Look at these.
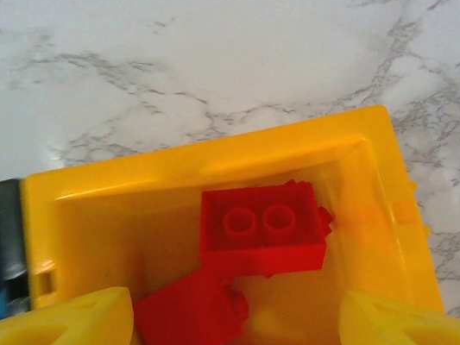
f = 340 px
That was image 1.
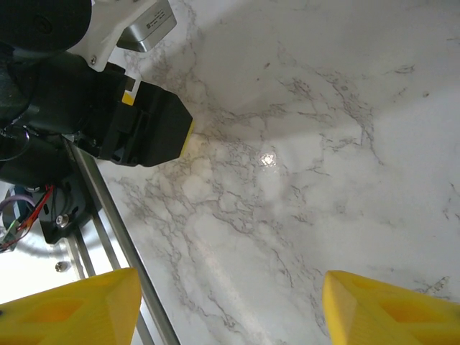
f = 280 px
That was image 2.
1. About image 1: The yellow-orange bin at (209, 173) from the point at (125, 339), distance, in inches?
2.1
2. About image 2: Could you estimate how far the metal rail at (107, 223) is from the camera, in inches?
11.7
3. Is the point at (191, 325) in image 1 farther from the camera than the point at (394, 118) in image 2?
Nope.
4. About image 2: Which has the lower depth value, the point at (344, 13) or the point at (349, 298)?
point at (349, 298)
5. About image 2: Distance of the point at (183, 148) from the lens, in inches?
9.7
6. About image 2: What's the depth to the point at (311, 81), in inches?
9.7
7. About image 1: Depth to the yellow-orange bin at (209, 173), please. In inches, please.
4.3
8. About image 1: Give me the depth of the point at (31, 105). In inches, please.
7.9
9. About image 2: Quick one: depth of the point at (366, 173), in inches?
8.1
